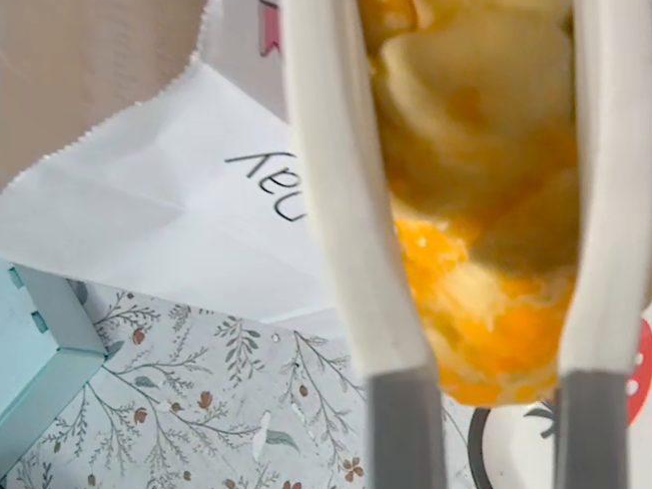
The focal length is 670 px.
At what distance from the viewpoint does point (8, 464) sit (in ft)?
1.924

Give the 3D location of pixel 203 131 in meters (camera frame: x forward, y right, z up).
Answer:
(0.212, -0.032, 0.030)

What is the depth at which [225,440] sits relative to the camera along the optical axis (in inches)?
19.43

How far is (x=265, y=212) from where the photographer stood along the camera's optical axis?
10.13 inches

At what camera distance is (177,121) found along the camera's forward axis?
8.13 inches

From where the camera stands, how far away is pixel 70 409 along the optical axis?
578 mm

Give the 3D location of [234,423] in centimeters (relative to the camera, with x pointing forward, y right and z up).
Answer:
(49.3, -5.7, -11.7)

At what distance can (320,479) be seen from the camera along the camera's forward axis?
44.6 cm

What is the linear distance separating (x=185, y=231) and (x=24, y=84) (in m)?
0.073

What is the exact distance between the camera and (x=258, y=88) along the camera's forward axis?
201 millimetres

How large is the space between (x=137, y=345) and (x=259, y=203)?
1.108 ft

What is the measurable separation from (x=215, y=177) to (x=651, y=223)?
181mm

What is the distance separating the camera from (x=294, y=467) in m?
0.458

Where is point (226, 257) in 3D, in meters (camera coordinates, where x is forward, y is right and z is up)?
(0.283, -0.035, -0.005)

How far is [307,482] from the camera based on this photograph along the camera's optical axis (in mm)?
451
